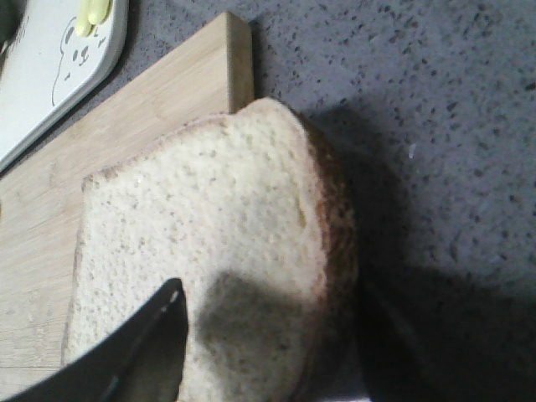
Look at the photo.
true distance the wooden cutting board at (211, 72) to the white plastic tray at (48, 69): 28.3 cm
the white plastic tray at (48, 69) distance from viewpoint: 39.5 cm
